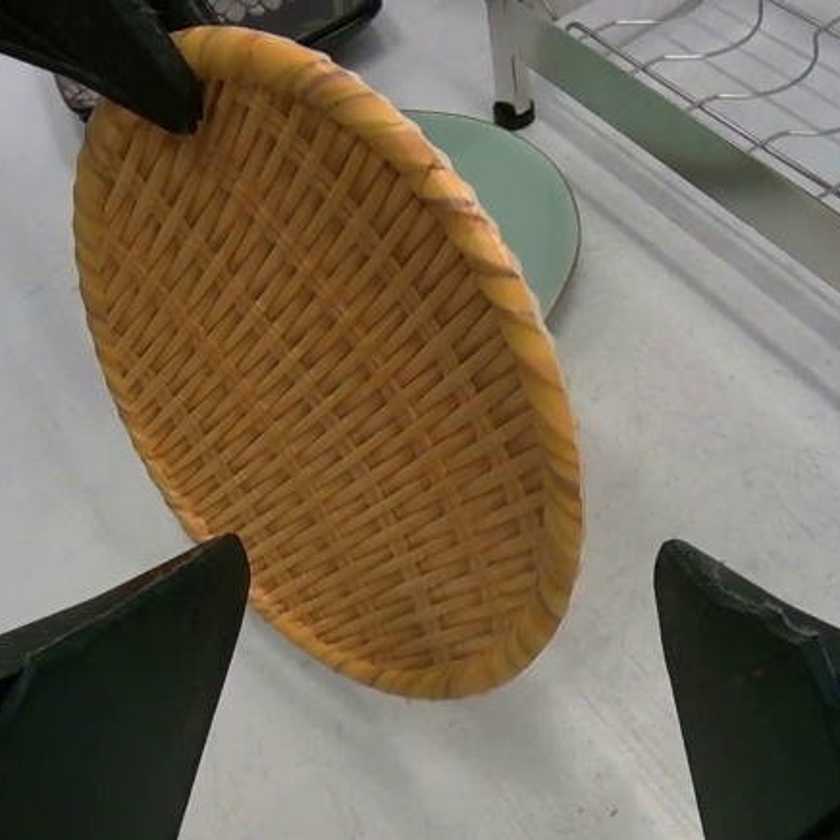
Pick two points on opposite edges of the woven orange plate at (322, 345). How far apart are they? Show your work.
Actual size ≈ 14.6 cm
Opposite edges: (195, 135), (513, 674)
Size in pixels = sqrt((513 - 195)^2 + (674 - 135)^2) = 626 px
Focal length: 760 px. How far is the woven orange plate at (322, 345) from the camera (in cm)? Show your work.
Depth = focal length * actual size / size in pixels = 760 * 14.6 / 626 = 17.7 cm
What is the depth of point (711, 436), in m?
0.308
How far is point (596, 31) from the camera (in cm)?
45.2
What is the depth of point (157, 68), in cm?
15.5
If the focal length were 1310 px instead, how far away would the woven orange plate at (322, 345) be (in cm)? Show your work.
Depth = focal length * actual size / size in pixels = 1310 * 14.6 / 626 = 30.6 cm
